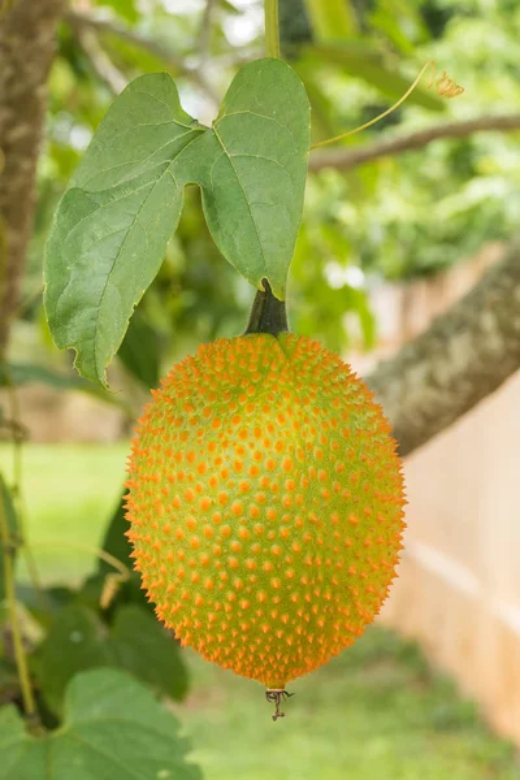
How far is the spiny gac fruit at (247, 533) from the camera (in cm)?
57.2
